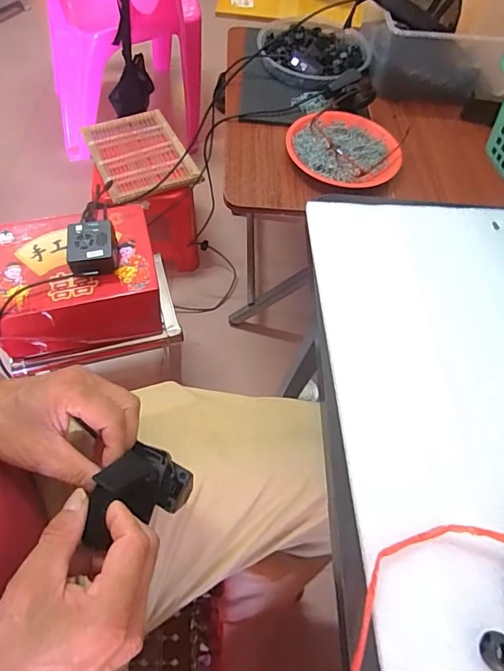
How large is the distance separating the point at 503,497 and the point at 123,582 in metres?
0.245

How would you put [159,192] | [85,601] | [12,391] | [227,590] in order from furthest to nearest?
[159,192] > [227,590] > [12,391] > [85,601]

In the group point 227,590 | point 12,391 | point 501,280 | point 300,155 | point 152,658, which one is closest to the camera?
point 12,391

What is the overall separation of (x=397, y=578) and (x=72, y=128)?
157.1 cm

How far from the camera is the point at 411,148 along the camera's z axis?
81.7cm

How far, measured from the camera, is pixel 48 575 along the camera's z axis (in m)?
0.265

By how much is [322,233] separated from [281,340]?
30.57 inches

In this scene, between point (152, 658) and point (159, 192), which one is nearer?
point (152, 658)

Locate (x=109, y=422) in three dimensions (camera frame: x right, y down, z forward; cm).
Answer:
(-10.6, 5.7, 32.1)

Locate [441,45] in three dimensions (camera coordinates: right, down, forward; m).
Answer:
(0.340, -0.549, 0.815)

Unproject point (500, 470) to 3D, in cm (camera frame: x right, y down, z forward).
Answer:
(16.1, 8.3, 34.3)

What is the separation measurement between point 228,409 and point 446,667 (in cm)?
25.0

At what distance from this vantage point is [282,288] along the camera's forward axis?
3.565 feet

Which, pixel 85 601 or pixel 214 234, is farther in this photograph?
pixel 214 234

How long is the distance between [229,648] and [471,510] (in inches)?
32.25

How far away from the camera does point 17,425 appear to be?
1.012 ft

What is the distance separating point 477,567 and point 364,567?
66 mm

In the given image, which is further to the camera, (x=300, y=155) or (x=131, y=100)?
(x=131, y=100)

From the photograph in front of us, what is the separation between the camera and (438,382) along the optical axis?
374 millimetres

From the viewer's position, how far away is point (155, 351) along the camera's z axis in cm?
105.5

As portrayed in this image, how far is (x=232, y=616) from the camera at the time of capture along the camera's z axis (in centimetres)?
69.2

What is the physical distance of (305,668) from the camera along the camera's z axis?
919 mm

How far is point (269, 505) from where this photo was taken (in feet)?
1.428
